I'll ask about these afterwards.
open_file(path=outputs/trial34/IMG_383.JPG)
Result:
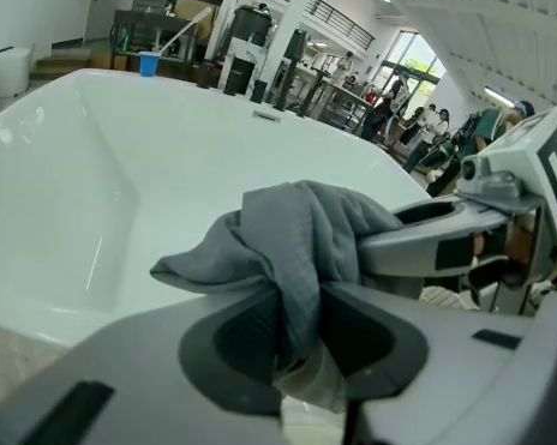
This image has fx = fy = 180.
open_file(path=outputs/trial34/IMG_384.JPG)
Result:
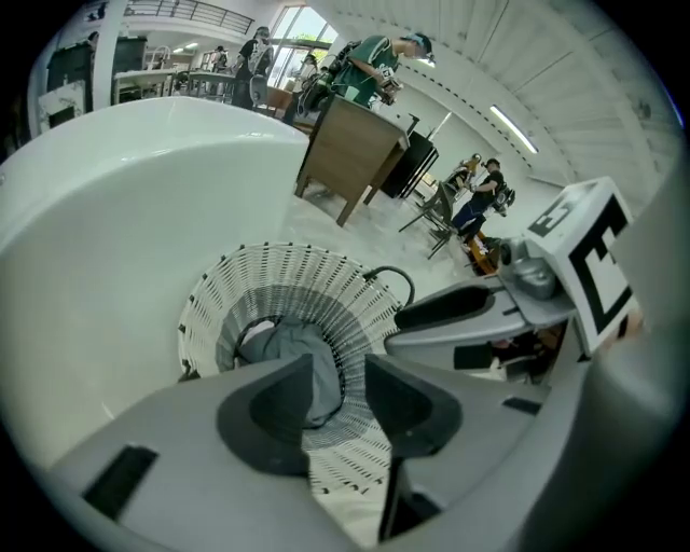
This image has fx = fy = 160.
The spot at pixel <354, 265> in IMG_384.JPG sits 35 cm from the camera.
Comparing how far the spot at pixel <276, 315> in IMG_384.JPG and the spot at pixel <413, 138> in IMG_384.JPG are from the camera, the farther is the spot at pixel <413, 138> in IMG_384.JPG.
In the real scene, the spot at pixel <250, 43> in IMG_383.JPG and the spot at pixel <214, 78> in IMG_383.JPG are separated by 77 cm, point to point.
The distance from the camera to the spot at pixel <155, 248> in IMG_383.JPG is 59 cm.
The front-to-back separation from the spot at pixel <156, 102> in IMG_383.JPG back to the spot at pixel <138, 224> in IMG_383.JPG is 15 cm.
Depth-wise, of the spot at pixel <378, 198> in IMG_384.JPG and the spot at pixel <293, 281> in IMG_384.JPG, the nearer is the spot at pixel <293, 281> in IMG_384.JPG.
